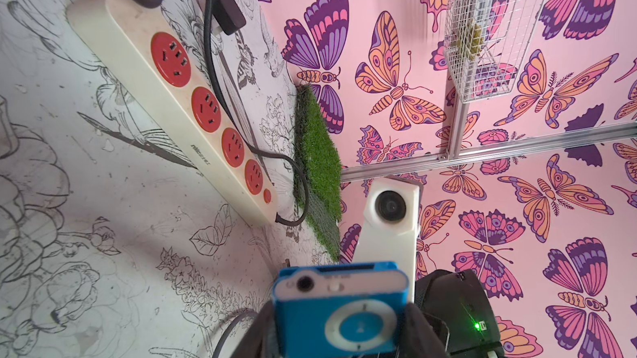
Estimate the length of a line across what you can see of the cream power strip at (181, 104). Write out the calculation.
True size ~ 5.1 cm
Edges: (159, 124), (207, 82)
Size in the image = sqrt((207 - 159)**2 + (124 - 82)**2) = 64 px
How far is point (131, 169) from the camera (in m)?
0.191
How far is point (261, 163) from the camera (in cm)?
39.1
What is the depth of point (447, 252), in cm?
77.5
